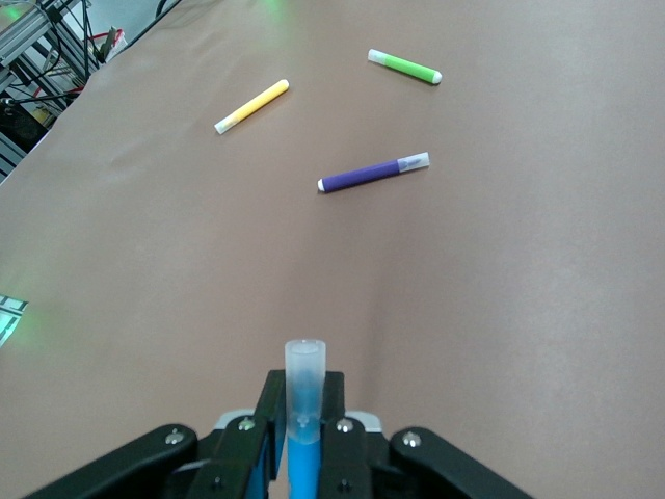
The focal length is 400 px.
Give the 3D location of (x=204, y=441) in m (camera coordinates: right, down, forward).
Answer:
(-0.039, 0.057, 0.119)

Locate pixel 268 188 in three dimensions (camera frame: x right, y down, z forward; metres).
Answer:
(-0.085, -0.080, 0.514)

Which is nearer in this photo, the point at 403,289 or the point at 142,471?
the point at 142,471

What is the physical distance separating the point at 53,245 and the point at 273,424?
585 mm

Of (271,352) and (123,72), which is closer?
(271,352)

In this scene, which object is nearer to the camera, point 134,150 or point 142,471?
point 142,471

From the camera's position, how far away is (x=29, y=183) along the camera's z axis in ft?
2.209

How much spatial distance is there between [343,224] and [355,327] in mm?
126

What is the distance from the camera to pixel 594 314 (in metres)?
0.331

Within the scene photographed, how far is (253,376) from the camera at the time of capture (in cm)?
38.1

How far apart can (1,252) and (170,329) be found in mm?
361

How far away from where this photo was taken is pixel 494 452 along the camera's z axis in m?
0.297

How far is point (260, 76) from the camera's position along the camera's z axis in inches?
26.29

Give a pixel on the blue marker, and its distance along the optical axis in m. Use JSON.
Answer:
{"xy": [303, 417], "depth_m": 0.145}

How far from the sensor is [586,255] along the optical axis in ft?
1.181

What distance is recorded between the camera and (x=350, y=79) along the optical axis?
0.597m

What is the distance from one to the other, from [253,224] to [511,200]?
292 mm

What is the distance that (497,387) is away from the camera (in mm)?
321
